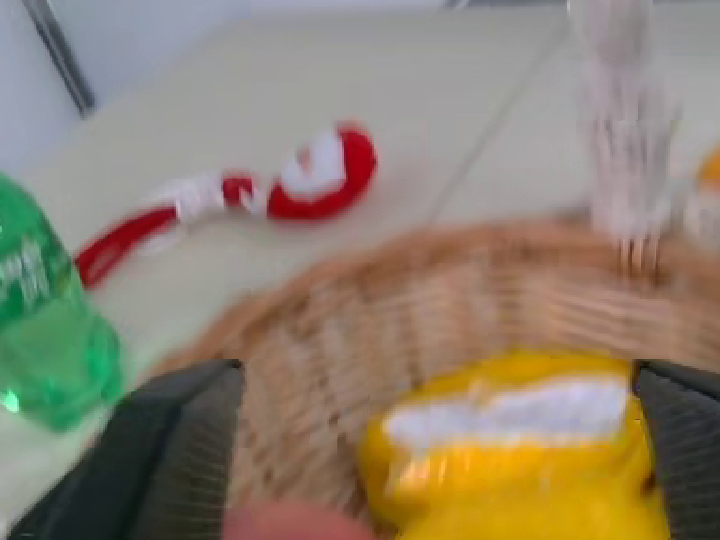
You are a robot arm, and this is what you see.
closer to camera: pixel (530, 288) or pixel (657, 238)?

pixel (657, 238)

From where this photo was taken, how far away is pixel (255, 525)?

20.6 cm

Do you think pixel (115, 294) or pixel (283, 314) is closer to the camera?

pixel (283, 314)

